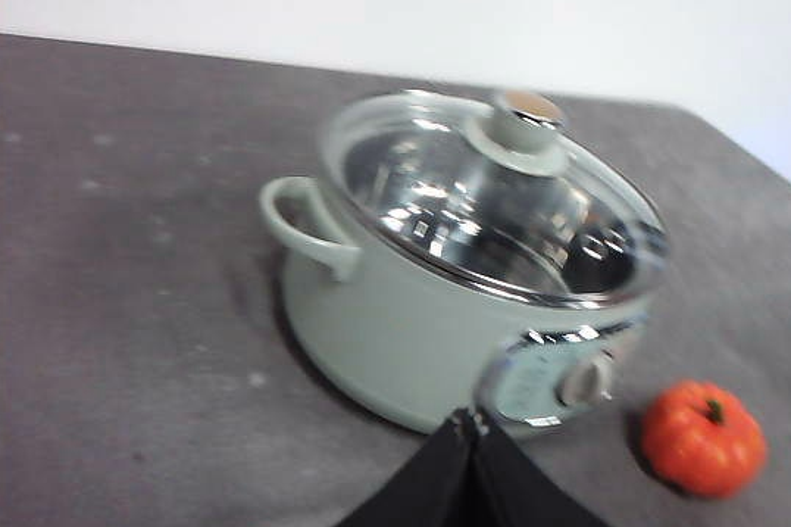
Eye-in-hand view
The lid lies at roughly 46 cm from the camera.
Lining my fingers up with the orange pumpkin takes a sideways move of 15 cm right.
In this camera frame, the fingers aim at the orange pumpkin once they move down.
